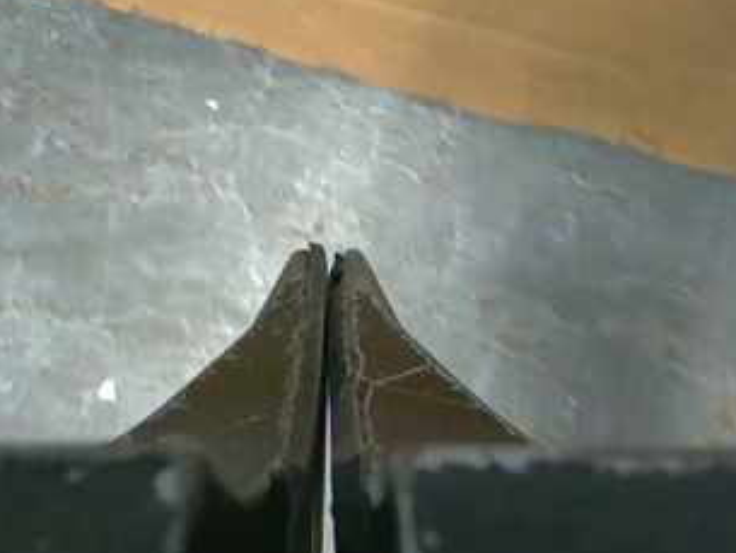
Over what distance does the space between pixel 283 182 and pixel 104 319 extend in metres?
0.06

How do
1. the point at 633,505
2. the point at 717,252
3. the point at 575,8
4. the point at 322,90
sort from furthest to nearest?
the point at 322,90
the point at 717,252
the point at 575,8
the point at 633,505

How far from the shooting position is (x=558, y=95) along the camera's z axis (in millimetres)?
186

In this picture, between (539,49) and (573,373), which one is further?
(573,373)

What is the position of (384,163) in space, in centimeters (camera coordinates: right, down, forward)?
(0.4, -2.6, 20.9)

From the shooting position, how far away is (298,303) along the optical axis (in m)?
0.12

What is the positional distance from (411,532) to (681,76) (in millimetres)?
149

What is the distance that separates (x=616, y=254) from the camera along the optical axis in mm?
196

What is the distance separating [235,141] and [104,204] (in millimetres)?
37

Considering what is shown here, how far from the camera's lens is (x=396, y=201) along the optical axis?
0.683 ft

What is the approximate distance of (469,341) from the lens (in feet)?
0.67

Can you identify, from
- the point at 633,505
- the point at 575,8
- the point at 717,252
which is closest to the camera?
the point at 633,505

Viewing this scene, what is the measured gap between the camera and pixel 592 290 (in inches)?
7.76

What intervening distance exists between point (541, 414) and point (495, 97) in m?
0.07

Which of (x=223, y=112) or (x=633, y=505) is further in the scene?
(x=223, y=112)

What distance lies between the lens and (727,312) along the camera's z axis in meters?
0.19

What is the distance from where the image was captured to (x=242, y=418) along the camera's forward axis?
3.33 inches

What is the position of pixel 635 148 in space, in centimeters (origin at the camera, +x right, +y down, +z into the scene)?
(5.5, -2.7, 19.3)

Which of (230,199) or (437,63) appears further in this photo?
(230,199)

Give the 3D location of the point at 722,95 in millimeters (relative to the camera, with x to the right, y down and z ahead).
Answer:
(64, -33, 169)

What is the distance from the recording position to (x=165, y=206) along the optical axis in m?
0.22

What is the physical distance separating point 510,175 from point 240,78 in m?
0.07

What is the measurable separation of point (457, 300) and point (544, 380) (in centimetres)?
2.4
